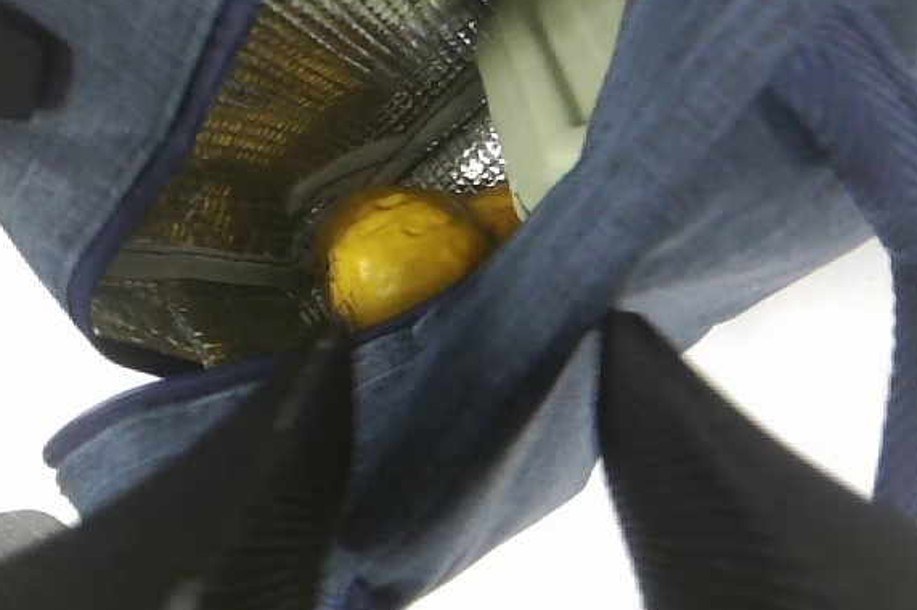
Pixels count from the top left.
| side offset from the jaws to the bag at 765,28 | Right by 4.0 centimetres. |
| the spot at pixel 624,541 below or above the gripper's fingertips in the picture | Below. |
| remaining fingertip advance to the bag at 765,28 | 0.9 centimetres. |
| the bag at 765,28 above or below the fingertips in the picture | Above. |
